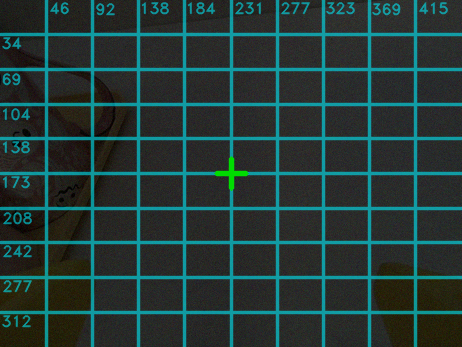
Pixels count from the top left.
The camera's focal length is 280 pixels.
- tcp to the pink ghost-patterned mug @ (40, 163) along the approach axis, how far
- Estimated 9.4 cm.
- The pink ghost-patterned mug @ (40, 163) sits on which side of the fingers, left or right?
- It's left for the pink ghost-patterned mug @ (40, 163).
